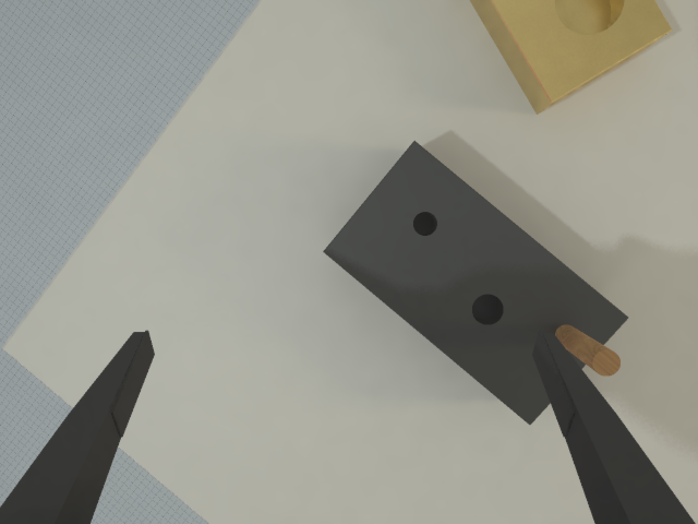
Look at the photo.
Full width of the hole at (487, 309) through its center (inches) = 0.5
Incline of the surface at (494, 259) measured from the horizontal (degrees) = 0
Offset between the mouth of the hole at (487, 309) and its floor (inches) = 0.6
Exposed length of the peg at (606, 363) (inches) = 1.7
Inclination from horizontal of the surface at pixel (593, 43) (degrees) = 0
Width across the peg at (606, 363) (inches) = 0.3
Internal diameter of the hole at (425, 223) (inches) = 0.4
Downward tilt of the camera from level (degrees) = 83
